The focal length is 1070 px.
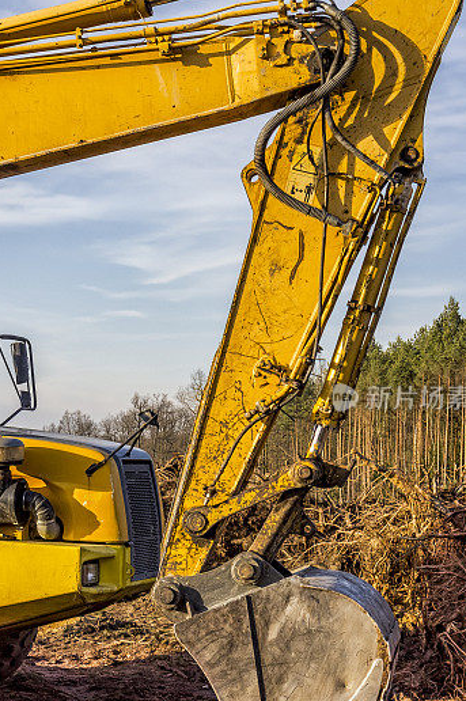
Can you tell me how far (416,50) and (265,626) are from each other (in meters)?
2.93

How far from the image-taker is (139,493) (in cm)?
883

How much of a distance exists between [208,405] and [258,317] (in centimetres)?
51

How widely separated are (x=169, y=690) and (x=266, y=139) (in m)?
6.16

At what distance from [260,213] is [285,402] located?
98 centimetres

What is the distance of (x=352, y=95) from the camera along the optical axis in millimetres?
5489

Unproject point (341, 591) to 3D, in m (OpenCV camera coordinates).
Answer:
(0.48, 1.07, 4.70)

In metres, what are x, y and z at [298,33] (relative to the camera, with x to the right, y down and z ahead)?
(0.34, -1.64, 5.63)

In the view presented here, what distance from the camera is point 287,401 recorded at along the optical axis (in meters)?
5.30

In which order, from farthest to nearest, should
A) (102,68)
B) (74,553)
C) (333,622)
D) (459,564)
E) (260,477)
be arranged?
(260,477), (459,564), (74,553), (102,68), (333,622)

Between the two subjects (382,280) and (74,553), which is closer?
(382,280)

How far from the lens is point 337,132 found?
537 centimetres

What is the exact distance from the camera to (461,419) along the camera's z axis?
112ft

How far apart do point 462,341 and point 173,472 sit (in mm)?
28784

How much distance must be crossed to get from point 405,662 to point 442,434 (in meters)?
26.9

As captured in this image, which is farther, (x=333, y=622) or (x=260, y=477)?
(x=260, y=477)

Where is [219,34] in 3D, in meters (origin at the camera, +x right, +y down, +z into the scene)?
(-0.07, -1.69, 5.79)

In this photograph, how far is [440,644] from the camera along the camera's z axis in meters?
9.94

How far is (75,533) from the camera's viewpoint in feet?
27.1

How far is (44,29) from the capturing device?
20.5 feet

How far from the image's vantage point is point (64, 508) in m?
8.29

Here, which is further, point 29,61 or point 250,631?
point 29,61

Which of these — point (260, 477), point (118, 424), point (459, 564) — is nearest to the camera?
point (459, 564)
